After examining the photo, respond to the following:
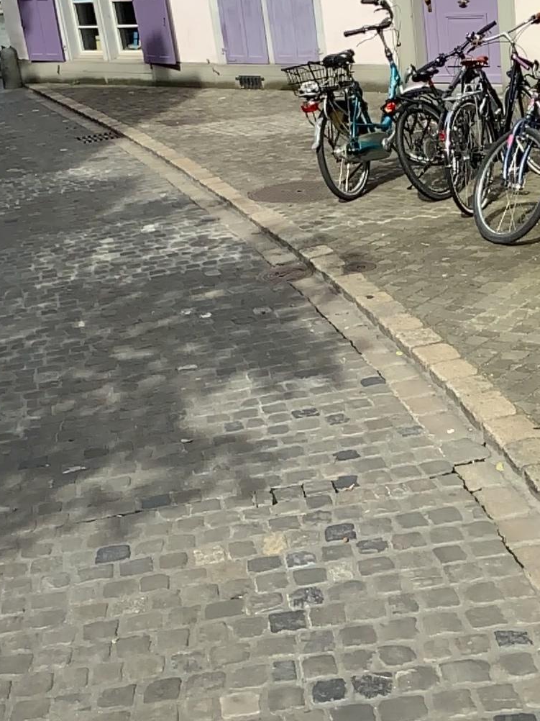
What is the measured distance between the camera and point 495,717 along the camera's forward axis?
2.51m

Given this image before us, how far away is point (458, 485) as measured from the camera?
11.8ft

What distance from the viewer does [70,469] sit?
13.3ft

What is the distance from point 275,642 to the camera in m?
2.89

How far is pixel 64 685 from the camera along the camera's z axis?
9.27ft

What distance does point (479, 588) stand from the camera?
3032mm

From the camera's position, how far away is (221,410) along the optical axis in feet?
14.6

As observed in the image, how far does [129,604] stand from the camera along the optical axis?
3.14 m
